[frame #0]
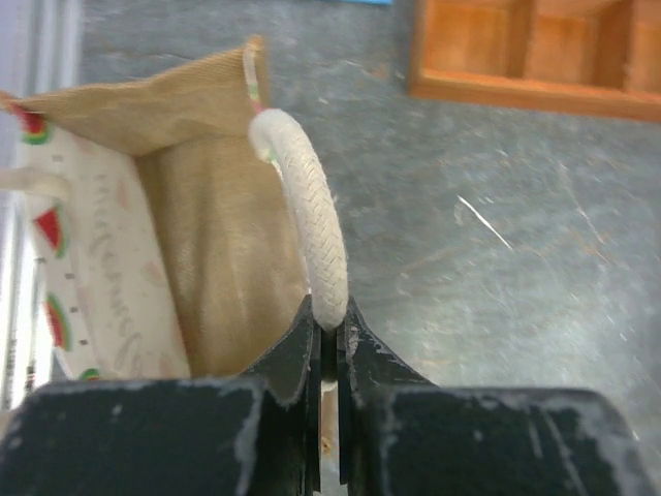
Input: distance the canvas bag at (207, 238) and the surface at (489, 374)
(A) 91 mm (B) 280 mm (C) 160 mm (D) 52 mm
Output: B
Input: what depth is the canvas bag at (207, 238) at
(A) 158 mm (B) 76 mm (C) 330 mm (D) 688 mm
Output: C
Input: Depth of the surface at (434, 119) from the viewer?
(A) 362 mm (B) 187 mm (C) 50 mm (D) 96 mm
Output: A
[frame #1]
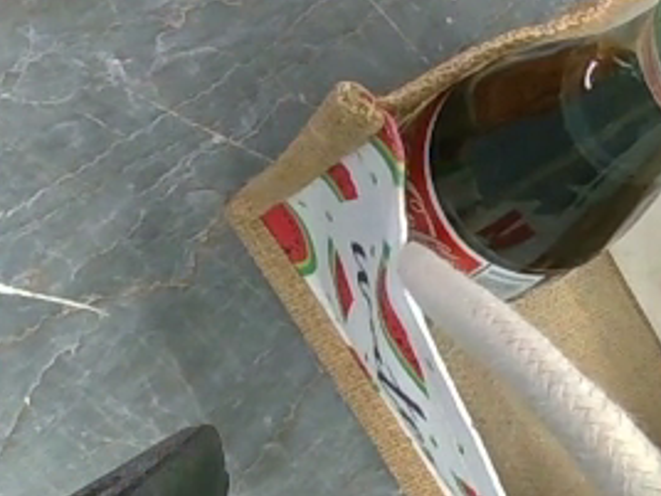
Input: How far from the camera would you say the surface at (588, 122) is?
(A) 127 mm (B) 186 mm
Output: B
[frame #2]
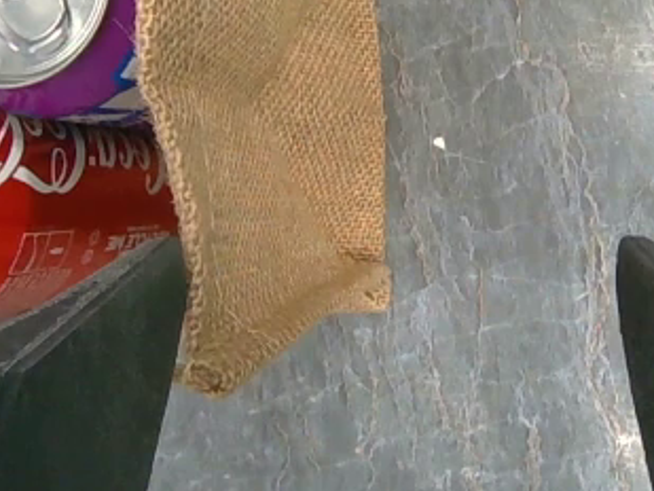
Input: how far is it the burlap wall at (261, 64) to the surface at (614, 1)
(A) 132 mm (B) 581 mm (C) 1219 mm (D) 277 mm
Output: A
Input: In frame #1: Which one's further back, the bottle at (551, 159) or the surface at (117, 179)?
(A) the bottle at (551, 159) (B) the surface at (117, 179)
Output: B
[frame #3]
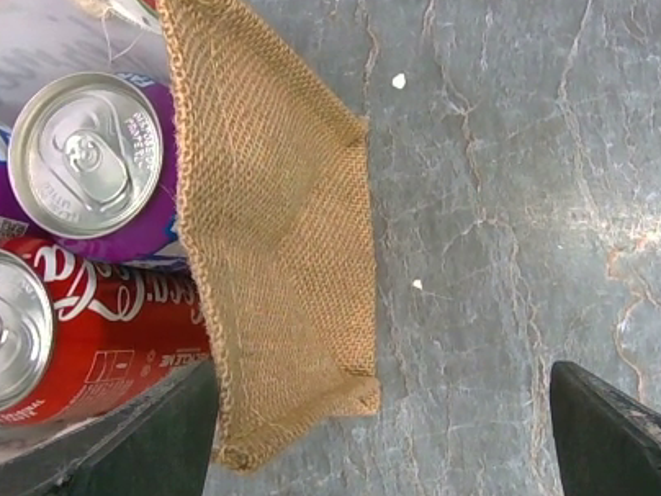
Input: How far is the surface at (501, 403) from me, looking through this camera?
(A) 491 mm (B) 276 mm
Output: B
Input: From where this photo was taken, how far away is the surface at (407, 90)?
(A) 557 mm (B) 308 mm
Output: B
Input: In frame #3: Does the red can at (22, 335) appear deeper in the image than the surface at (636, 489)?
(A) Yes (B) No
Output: A
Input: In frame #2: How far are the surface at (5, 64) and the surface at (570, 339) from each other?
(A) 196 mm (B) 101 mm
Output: A
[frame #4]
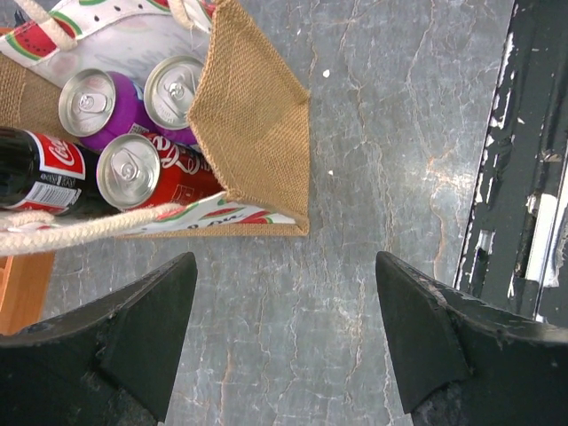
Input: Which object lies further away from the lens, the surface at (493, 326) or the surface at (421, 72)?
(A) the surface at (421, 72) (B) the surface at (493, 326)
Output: A
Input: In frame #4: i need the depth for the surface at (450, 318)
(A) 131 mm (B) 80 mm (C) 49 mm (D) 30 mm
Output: B
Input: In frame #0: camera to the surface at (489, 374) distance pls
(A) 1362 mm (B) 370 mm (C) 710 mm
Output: B
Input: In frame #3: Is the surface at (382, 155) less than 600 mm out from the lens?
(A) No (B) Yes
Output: B
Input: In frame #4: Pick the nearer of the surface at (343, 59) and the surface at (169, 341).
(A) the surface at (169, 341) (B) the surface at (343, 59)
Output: A
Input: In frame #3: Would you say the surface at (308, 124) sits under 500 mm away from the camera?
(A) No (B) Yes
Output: B
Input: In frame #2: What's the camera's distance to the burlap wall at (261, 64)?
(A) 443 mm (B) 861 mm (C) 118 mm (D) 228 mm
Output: D
